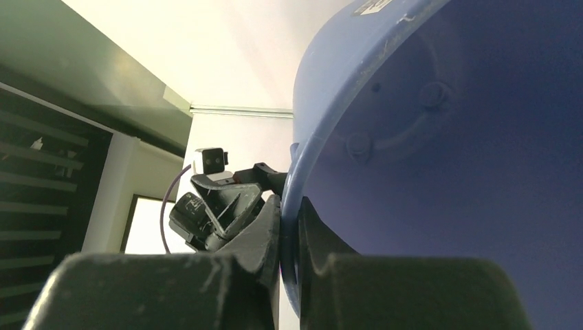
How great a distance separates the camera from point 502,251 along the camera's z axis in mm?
187

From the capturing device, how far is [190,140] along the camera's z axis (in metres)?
1.231

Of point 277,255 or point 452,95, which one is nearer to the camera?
point 277,255

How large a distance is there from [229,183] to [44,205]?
81.65 inches

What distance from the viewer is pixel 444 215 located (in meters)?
0.198

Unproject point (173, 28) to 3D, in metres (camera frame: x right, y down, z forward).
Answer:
(-0.299, -0.337, 0.735)

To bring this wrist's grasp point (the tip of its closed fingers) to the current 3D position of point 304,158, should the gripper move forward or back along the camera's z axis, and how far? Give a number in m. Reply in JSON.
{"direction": "back", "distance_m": 0.050}

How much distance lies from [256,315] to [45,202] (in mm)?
2430

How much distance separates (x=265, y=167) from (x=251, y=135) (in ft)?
2.176

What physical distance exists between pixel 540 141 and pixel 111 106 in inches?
79.83

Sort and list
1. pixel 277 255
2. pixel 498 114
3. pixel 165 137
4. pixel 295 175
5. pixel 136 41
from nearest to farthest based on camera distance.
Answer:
pixel 277 255 < pixel 295 175 < pixel 498 114 < pixel 136 41 < pixel 165 137

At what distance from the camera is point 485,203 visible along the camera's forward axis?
0.635ft

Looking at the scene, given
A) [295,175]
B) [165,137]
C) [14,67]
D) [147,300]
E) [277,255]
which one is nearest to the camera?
[147,300]

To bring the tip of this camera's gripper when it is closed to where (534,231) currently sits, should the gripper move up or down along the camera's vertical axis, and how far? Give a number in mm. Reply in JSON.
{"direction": "down", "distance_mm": 25}

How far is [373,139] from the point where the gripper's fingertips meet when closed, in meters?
0.084

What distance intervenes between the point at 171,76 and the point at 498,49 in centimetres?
101.0

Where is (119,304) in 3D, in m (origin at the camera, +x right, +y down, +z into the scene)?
(-0.018, 0.014, 0.029)

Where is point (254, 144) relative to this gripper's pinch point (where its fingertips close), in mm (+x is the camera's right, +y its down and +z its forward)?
(-145, -90, 988)

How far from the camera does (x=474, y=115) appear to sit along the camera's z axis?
0.191 metres

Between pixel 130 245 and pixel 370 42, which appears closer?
pixel 370 42

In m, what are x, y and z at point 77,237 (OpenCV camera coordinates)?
(-1.569, 0.544, 2.109)

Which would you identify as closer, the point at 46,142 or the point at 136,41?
the point at 136,41

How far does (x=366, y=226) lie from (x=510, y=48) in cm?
13.5

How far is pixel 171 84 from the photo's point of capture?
1.055 m

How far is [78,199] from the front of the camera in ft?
6.805

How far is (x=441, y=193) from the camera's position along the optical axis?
20.0 cm

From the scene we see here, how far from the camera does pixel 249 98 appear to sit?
1054 mm
